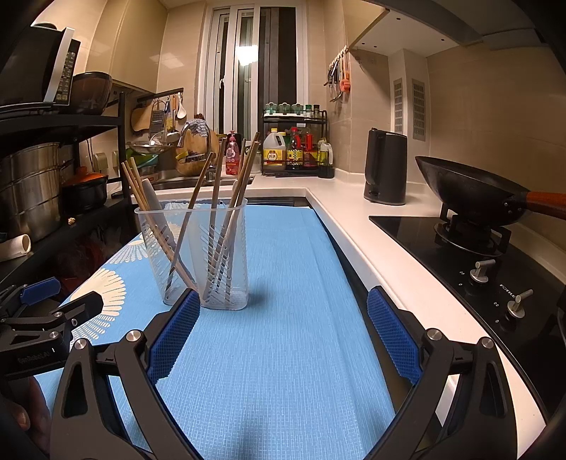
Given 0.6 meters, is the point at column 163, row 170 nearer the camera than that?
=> no
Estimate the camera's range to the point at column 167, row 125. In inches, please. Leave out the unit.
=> 47.5
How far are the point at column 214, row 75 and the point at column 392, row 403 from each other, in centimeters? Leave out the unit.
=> 181.0
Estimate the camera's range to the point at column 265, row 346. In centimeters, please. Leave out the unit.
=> 23.6
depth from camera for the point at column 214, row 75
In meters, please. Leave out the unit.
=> 1.226
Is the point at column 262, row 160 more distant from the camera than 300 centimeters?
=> no
